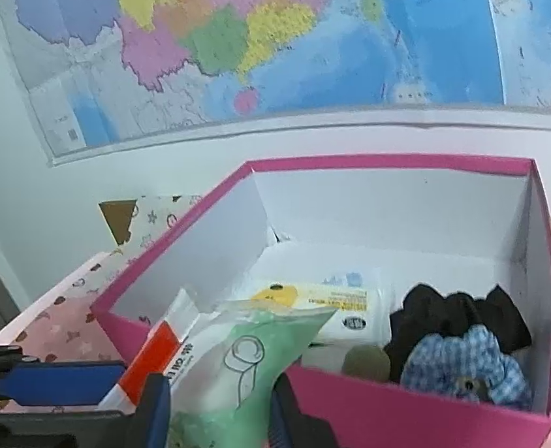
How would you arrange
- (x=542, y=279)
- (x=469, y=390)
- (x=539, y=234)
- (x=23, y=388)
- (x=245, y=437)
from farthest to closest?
(x=539, y=234) > (x=542, y=279) > (x=469, y=390) > (x=23, y=388) > (x=245, y=437)

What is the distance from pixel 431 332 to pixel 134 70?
1.584ft

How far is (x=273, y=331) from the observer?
123 millimetres

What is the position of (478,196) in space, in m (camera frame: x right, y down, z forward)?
(0.181, -0.030, 0.324)

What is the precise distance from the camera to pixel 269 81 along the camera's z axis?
1.368ft

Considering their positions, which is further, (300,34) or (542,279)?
(300,34)

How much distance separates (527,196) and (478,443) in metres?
0.235

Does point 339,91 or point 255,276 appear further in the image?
point 255,276

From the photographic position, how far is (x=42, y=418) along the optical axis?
8.9cm

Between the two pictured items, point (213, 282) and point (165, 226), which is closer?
point (213, 282)

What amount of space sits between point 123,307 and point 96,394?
0.513ft

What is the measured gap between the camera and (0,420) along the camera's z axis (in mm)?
82

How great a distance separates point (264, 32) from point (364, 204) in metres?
0.203

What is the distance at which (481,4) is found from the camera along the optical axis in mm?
270

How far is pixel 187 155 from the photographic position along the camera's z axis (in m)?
0.534

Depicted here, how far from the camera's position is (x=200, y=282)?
0.369 metres

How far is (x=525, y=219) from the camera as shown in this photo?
0.308 m

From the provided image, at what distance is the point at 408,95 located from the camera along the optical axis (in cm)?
34.9

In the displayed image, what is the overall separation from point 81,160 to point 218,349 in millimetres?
659

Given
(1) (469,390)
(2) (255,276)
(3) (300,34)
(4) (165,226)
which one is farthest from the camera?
(4) (165,226)

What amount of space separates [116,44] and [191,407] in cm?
52.4

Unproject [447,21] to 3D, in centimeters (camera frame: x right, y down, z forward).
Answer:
(15.3, -17.7, 29.4)

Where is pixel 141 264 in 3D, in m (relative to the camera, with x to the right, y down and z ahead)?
(-0.107, 0.031, 0.309)
